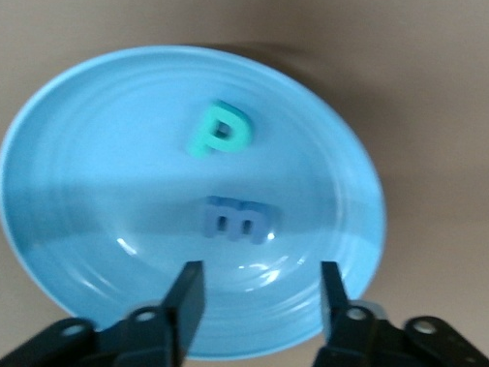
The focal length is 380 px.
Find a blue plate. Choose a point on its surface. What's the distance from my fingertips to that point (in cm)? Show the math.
Where the fingertips would meet: at (261, 280), depth ≈ 16.4 cm
Blue plate: at (78, 164), depth ≈ 19.4 cm
Forward = object depth - fingertip depth = 19.4 - 16.4 = 3.0 cm
Right of the fingertips ≈ -9.7 cm
Down from the fingertips ≈ -4.9 cm
Straight-line distance = √(forward² + right² + down²) = √(3.0² + (-9.7)² + (-4.9)²) = 11.3 cm
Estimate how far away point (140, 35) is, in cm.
17.8
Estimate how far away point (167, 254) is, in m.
0.22
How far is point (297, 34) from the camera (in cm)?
17.7
